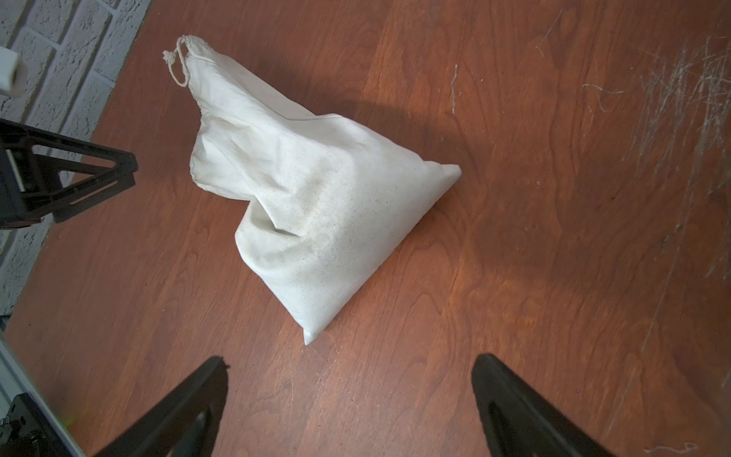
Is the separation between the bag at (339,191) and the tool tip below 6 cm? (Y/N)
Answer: N
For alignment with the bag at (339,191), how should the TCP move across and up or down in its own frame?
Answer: left 1.1 cm, up 2.9 cm
